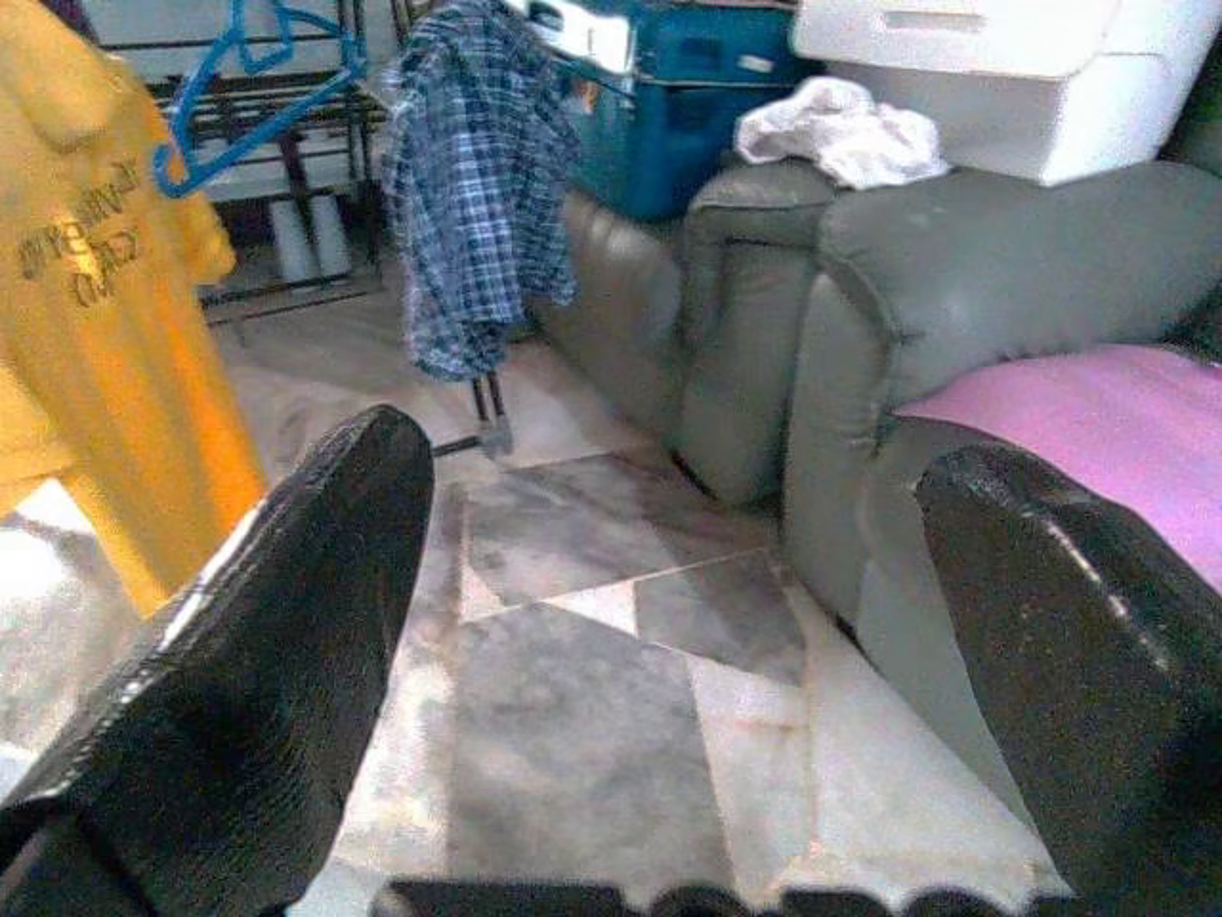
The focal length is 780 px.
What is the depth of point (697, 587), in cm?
113.2
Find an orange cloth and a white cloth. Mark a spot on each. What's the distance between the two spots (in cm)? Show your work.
Orange cloth: pixel (117, 396), depth ≈ 60.2 cm
White cloth: pixel (867, 144), depth ≈ 85.7 cm
Gap across the image ≈ 73.3 cm
Depth gap = 85.7 - 60.2 = 25.5 cm
Straight-line distance = √(gap across the image² + depth gap²) = √(73.3² + 25.5²) = 77.6 cm
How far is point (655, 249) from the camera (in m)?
1.102
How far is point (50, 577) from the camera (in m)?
1.101
